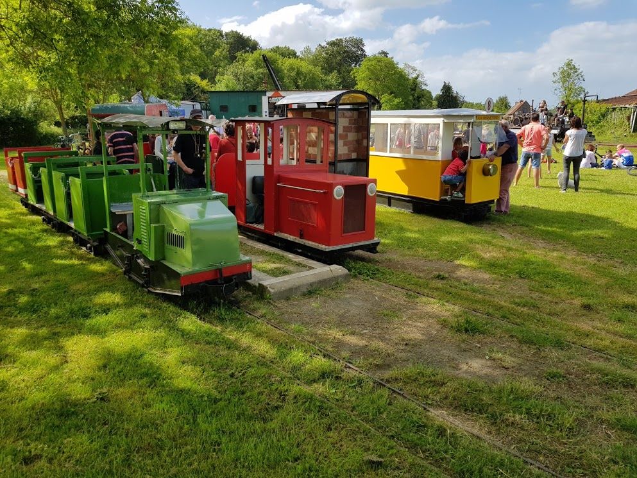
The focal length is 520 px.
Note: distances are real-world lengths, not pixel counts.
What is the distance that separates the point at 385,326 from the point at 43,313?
3784 mm

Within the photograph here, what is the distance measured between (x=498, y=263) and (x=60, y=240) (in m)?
7.29

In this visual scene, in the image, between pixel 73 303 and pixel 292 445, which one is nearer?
pixel 292 445

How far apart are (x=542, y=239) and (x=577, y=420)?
6.34 metres

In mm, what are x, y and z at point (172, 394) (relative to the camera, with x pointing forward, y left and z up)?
(4114, 1157, -1238)

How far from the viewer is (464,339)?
17.6 feet

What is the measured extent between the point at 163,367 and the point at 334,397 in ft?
5.03

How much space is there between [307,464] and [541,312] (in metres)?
3.97

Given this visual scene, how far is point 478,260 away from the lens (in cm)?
829

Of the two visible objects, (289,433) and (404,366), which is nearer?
(289,433)

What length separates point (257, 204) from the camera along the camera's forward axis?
8876mm

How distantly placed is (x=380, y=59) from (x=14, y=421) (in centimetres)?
7039

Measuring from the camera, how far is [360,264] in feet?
25.4

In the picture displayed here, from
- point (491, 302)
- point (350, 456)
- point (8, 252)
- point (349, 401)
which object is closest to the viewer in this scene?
point (350, 456)

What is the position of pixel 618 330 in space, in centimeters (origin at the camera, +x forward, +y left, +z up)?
(567, -329, -101)

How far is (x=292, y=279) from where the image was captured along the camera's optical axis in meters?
6.58

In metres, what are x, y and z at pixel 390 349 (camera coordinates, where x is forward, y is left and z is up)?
(5.09, -0.71, -1.08)

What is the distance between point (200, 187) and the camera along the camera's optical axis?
8665 millimetres

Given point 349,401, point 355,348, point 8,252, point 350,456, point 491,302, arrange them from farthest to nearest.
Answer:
point 8,252 → point 491,302 → point 355,348 → point 349,401 → point 350,456

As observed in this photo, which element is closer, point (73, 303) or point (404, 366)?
point (404, 366)

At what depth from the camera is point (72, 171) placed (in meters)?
8.64

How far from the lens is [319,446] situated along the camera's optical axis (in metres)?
3.59

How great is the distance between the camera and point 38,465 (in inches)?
131
